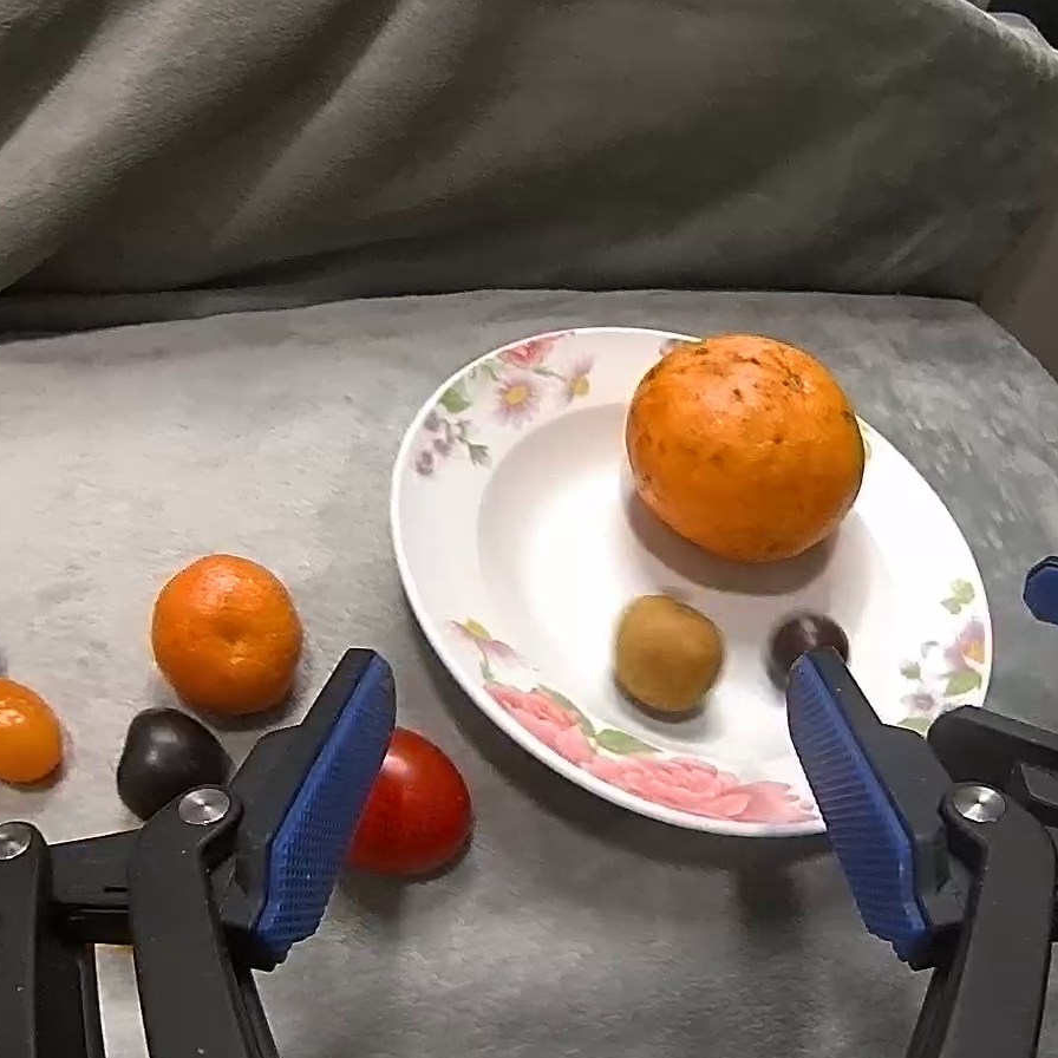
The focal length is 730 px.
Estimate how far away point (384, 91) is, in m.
0.222
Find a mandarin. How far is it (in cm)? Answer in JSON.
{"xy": [226, 633], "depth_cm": 14.0}
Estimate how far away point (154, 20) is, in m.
0.174
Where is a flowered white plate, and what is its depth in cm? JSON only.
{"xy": [489, 539], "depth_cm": 19.4}
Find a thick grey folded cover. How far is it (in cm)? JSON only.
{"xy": [324, 78], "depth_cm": 21.3}
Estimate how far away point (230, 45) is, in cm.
18.5
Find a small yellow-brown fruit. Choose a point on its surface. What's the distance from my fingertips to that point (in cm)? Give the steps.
Where the fingertips would meet: pixel (589, 661), depth ≈ 13.1 cm
Small yellow-brown fruit: pixel (668, 651), depth ≈ 17.0 cm
Forward = object depth - fingertip depth = 17.0 - 13.1 = 3.9 cm
Right of the fingertips ≈ 1.9 cm
Down from the fingertips ≈ 0.8 cm
Distance = sqrt(forward^2 + right^2 + down^2) = sqrt(3.9^2 + 1.9^2 + 0.8^2) = 4.4 cm
